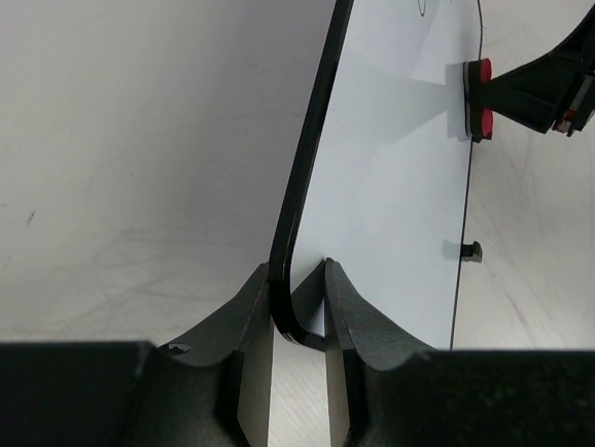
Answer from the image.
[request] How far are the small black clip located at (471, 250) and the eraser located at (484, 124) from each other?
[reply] About 5.0 inches apart.
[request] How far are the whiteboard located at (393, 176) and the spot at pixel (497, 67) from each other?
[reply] About 15.4 inches apart.
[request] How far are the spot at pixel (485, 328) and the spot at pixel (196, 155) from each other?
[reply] About 13.2 inches apart.
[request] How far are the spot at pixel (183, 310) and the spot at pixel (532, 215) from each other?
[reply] About 16.3 inches apart.
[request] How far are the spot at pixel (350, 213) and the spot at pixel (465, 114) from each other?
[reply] About 11.7 inches apart.
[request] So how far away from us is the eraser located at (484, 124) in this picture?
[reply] Around 15.7 inches.
